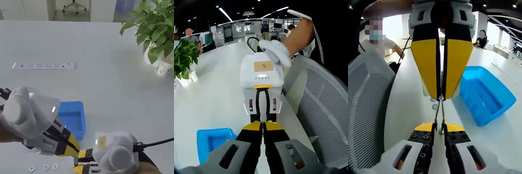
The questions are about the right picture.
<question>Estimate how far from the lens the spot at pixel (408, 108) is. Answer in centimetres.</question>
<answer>17.0 centimetres</answer>
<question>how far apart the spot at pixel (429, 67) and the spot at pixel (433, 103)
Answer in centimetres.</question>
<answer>12.6 centimetres</answer>
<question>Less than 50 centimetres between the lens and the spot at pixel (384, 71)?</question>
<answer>yes</answer>
